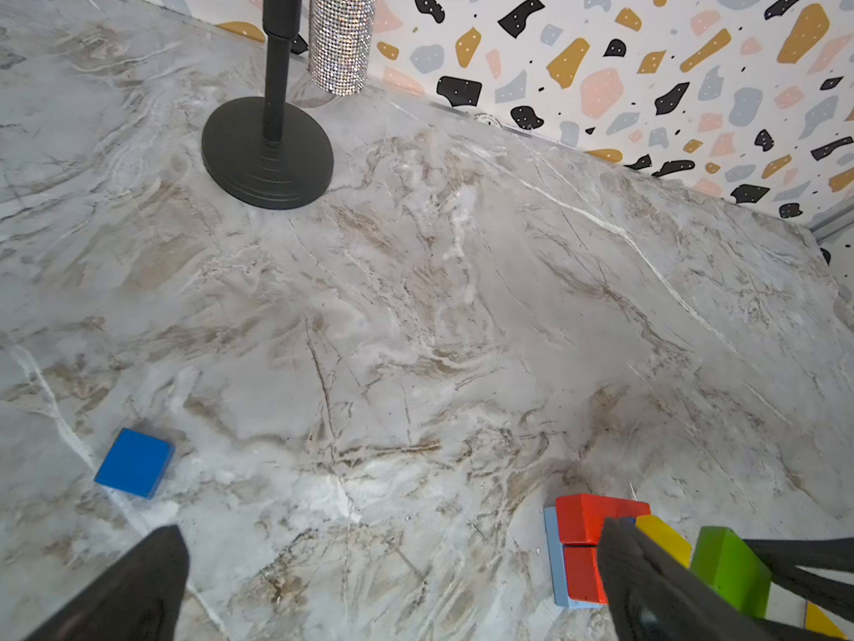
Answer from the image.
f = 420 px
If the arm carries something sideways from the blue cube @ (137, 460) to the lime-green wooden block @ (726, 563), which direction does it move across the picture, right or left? right
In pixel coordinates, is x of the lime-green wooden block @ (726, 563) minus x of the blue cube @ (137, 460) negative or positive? positive
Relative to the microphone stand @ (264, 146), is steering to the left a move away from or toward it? toward
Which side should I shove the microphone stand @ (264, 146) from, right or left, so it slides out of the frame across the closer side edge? right
